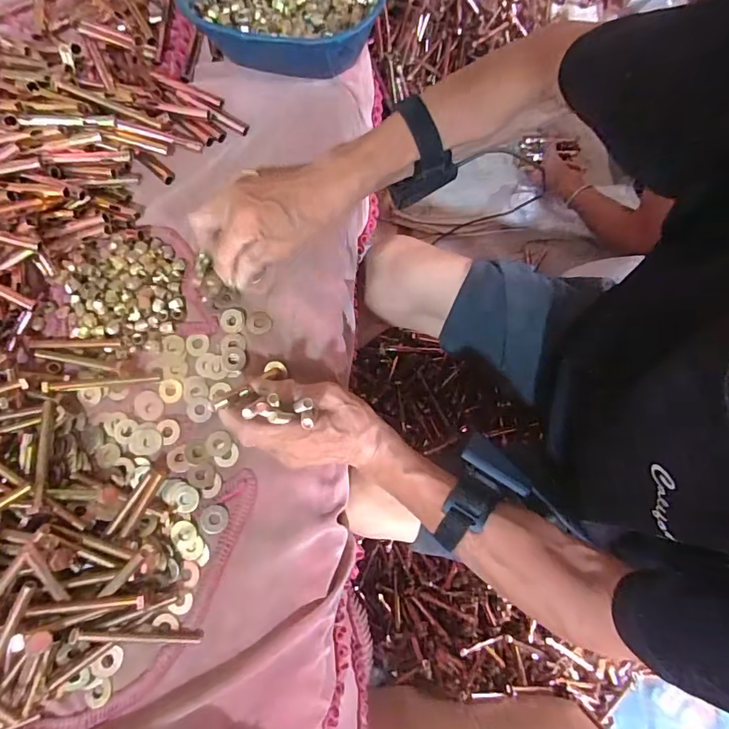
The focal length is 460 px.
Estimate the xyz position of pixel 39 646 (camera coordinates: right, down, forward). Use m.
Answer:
(-0.263, 0.228, 0.369)

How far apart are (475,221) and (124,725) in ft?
3.081

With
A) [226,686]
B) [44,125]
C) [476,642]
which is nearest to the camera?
[226,686]

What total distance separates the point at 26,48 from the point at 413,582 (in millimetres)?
897

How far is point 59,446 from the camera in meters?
0.438

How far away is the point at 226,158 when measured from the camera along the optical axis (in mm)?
500

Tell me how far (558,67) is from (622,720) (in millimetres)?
1032

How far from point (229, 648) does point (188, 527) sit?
0.365 ft

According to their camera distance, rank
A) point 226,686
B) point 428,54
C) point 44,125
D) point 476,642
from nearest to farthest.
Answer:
1. point 226,686
2. point 44,125
3. point 476,642
4. point 428,54

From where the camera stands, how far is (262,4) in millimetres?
485

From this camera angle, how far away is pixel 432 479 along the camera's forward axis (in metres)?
0.394

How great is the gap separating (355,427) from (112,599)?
25.3 cm

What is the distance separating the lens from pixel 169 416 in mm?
448

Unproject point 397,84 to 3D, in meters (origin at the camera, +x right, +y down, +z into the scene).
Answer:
(0.067, -0.571, 0.931)

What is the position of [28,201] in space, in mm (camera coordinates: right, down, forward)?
(-322, -157, 437)

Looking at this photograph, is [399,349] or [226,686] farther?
[399,349]

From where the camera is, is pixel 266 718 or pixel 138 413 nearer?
pixel 266 718

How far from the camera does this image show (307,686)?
407 mm

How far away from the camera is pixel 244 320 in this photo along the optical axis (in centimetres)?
46.5

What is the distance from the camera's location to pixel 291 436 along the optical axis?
0.371 meters

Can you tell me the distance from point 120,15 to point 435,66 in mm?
627

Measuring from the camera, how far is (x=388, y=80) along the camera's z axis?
3.050 ft

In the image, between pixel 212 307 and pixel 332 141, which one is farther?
pixel 332 141
